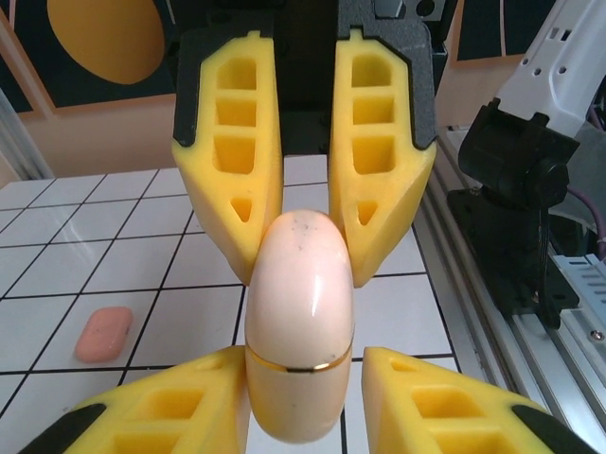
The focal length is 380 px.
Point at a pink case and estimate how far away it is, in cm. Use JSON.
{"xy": [101, 340], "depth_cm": 35.6}
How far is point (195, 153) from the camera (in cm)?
9.4
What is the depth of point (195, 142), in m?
0.095
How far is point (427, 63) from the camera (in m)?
0.100
